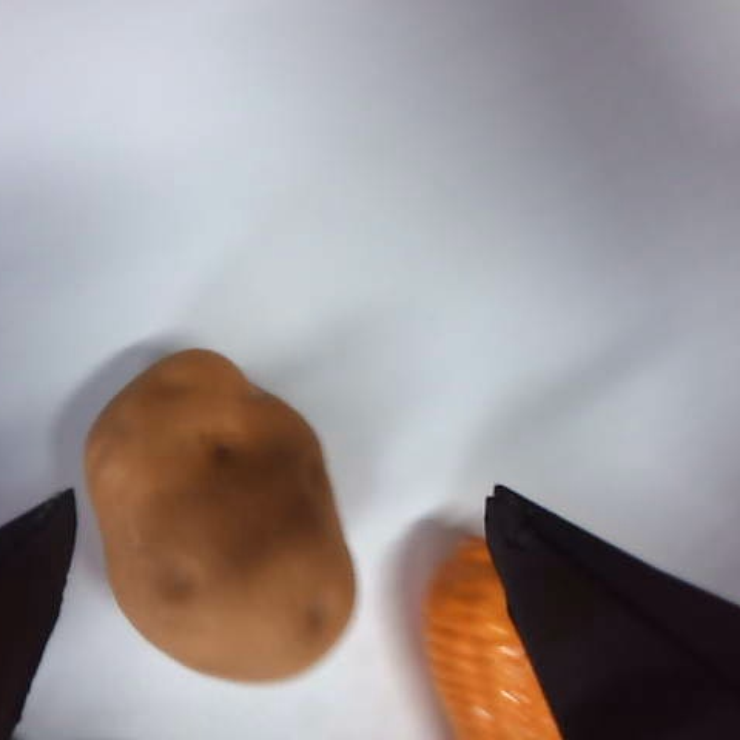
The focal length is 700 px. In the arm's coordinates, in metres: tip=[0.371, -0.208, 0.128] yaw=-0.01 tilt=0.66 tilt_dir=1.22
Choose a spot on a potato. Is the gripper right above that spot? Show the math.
Potato: pixel (221, 517)
Going straight down, the gripper lands at: (246, 522)
Gap right in the image ≈ -0.006 m
Gap up in the image ≈ 0.002 m
Image right, in the arm's axes = (cos(yaw), sin(yaw)) = (cos(-0.01), sin(-0.01)) = (1.000, -0.010)
Image up, in the arm's axes = (-sin(yaw), cos(yaw)) = (0.010, 1.000)
Move = gap right × image right + gap up × image up = -0.006 × (1.000, -0.010) + 0.002 × (0.010, 1.000) = (-0.006, 0.002) m
Goal = tip + move = (0.371, -0.208) + (-0.006, 0.002) = (0.365, -0.206) m
Length of the move = √((-0.006)² + 0.002²) = 0.006 m
Lined up (within 0.02 m)? 0.006 < 0.02, so yes
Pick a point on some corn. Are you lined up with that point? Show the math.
Corn: pixel (481, 657)
Going straight down, the gripper lands at: (246, 522)
Gap right in the image ≈ 0.070 m
Gap up in the image ≈ -0.034 m
Image right, in the arm's axes = (cos(yaw), sin(yaw)) = (cos(-0.01), sin(-0.01)) = (1.000, -0.010)
Image up, in the arm's axes = (-sin(yaw), cos(yaw)) = (0.010, 1.000)
Move = gap right × image right + gap up × image up = 0.070 × (1.000, -0.010) + (-0.034) × (0.010, 1.000) = (0.070, -0.035) m
Goal = tip + move = (0.371, -0.208) + (0.070, -0.035) = (0.441, -0.243) m
Length of the move = √(0.070² + (-0.035)²) = 0.078 m
Lined up (within 0.02 m)? 0.078 ≥ 0.02, so no
